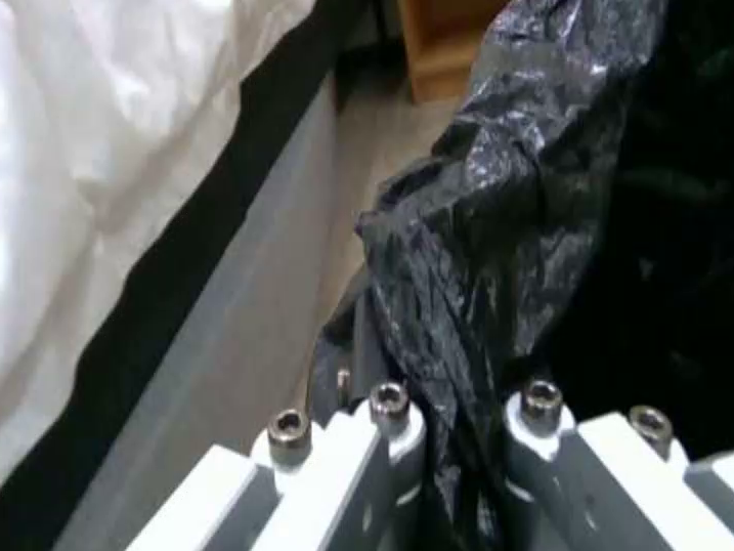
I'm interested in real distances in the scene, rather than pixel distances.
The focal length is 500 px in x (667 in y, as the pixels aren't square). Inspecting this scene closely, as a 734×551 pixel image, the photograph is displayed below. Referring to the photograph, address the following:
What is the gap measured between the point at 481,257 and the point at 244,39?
507 millimetres

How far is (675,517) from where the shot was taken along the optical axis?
0.214 ft

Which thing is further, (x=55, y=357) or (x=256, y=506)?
(x=55, y=357)

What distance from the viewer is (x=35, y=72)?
0.323 metres

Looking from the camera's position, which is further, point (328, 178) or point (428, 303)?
point (328, 178)

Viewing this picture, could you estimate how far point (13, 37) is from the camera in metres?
0.310

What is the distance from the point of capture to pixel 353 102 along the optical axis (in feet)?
4.485

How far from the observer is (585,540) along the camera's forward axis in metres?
0.082

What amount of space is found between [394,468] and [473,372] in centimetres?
2.3

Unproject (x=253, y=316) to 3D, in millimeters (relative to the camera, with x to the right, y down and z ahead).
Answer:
(-135, 37, 599)

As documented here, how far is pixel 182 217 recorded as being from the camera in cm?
50.2

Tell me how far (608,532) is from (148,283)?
446mm

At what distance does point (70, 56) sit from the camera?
34.5 cm

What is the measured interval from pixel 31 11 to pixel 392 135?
35.81 inches

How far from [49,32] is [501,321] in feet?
1.146

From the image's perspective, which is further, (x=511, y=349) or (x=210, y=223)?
(x=210, y=223)

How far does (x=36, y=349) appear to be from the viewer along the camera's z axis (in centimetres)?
31.6

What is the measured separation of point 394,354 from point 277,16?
62.7cm

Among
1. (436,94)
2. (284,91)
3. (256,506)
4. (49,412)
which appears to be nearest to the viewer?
(256,506)

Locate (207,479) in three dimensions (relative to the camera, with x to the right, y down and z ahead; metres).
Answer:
(-0.026, 0.025, 0.081)

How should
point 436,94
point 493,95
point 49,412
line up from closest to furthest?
point 493,95
point 49,412
point 436,94

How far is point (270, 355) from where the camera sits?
63.7 centimetres

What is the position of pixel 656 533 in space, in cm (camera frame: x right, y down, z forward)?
(3.9, 2.6, 6.4)
